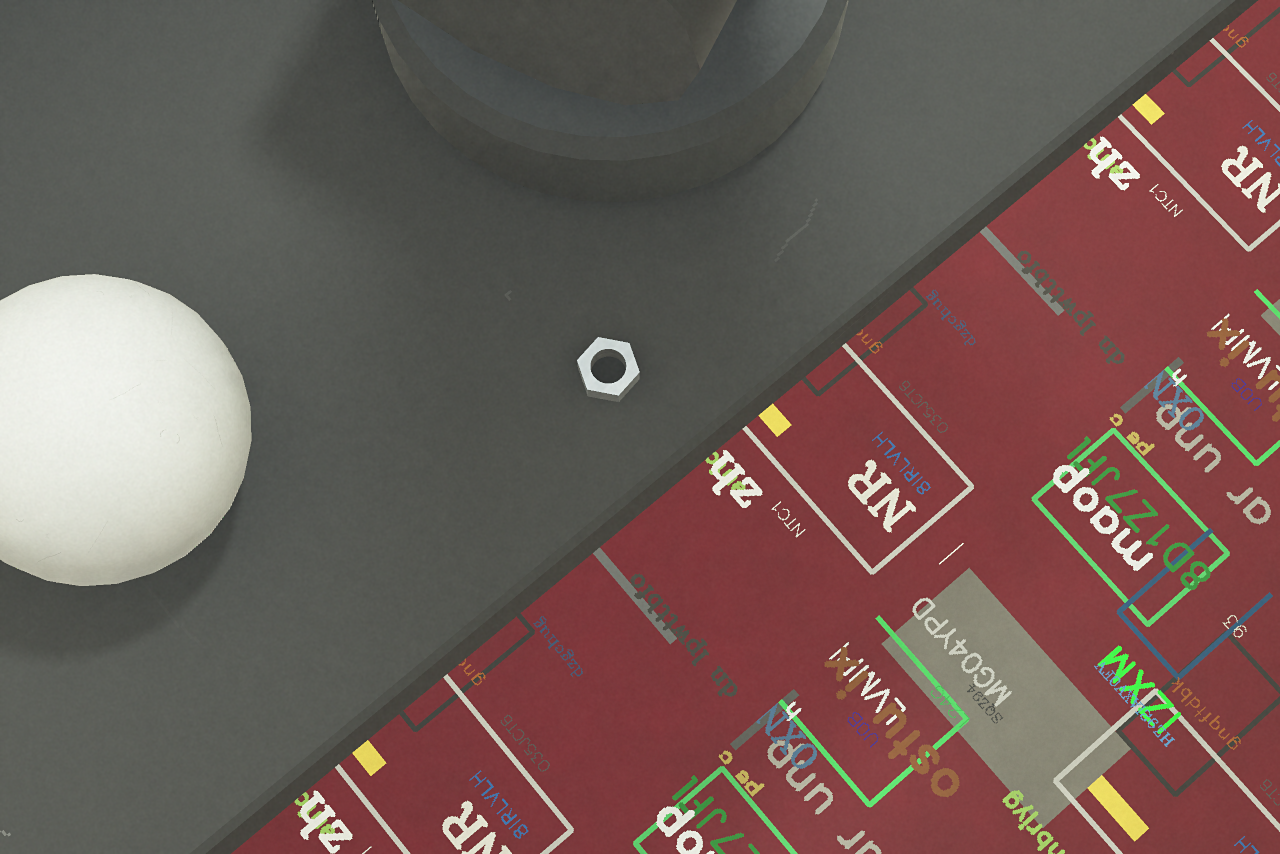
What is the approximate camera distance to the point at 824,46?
431 mm

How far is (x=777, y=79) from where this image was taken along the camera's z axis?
0.426 m

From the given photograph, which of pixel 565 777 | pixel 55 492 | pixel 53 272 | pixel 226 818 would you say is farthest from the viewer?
pixel 565 777

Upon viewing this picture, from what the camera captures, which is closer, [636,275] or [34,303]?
[34,303]

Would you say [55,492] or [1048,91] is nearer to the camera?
[55,492]

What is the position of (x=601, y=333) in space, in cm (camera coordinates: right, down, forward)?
(-0.9, -2.2, 44.8)

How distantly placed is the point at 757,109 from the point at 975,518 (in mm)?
971

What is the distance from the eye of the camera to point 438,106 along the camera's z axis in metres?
0.434

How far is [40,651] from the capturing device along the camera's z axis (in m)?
0.430

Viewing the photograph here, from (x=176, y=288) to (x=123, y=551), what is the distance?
0.085 metres

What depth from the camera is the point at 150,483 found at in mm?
382

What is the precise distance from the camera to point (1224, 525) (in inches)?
53.66

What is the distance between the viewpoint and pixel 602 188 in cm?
44.2

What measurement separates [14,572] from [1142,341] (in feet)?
3.586

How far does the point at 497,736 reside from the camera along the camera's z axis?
1.327 meters

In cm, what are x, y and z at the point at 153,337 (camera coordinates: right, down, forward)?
(-9.9, -1.8, 38.7)

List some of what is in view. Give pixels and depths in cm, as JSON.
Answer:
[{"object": "nut", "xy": [600, 352], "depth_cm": 44.1}]

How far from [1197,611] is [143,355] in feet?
3.595
